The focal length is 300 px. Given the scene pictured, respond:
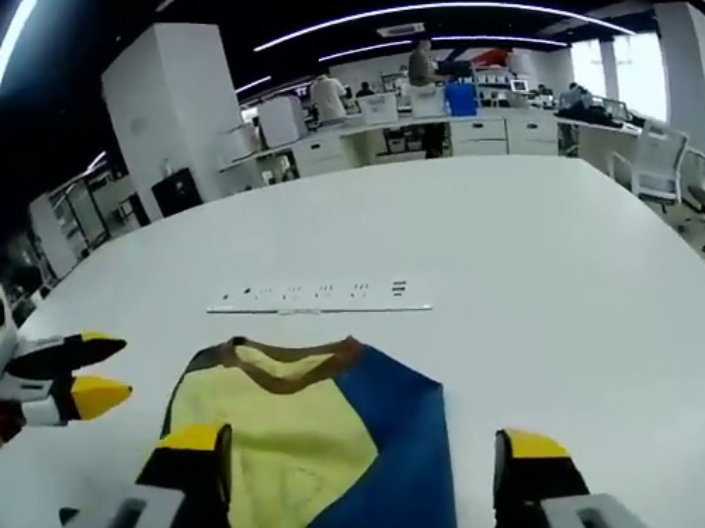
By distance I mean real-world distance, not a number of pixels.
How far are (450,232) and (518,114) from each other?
77.47 inches

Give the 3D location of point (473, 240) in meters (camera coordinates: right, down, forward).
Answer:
(0.159, -0.033, 0.367)

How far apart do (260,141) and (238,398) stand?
2456mm

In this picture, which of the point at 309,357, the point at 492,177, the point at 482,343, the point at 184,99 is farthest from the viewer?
the point at 184,99

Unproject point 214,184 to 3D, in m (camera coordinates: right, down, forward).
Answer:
(-1.268, -0.757, 2.459)

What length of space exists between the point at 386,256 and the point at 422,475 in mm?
276

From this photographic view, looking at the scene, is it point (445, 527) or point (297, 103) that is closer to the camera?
point (445, 527)

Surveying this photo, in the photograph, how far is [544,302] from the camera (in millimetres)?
244

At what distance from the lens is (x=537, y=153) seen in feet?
5.540

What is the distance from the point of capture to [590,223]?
1.123ft

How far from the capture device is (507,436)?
0.081 meters

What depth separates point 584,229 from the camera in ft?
1.095

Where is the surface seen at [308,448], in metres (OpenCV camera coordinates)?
(-0.030, 0.123, 0.169)

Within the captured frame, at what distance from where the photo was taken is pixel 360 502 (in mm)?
130

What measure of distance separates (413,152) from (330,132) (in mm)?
2381

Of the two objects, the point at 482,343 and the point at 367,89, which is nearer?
the point at 482,343

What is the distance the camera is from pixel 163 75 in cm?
182.6

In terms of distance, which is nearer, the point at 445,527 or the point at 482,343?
the point at 445,527

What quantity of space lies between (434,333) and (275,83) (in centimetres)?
663.7

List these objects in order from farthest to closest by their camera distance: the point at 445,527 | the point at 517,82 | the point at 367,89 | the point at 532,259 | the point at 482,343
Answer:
1. the point at 367,89
2. the point at 517,82
3. the point at 532,259
4. the point at 482,343
5. the point at 445,527

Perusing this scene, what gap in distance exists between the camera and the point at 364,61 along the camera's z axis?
5.280 meters

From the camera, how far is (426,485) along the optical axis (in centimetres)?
13.2

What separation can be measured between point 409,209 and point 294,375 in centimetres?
35.5
